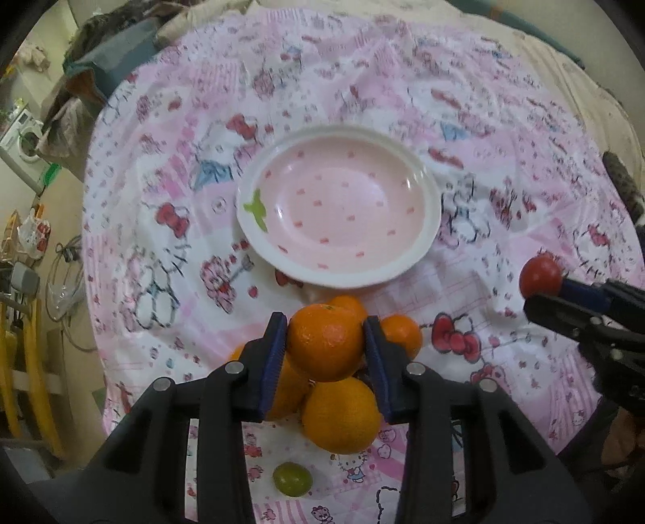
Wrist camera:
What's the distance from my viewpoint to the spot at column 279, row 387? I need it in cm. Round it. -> about 15cm
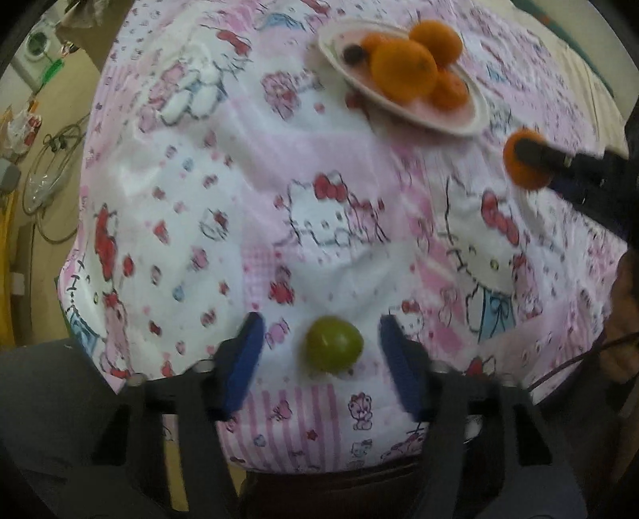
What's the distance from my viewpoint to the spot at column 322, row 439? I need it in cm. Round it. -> about 12cm
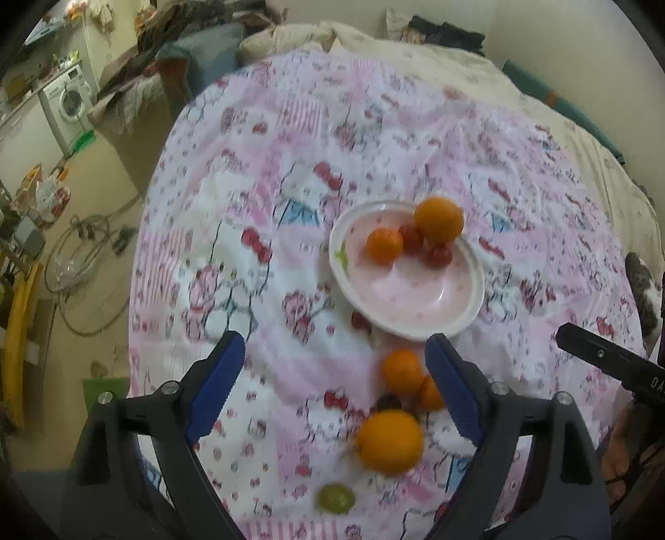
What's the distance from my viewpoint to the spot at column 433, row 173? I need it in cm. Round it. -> about 40cm
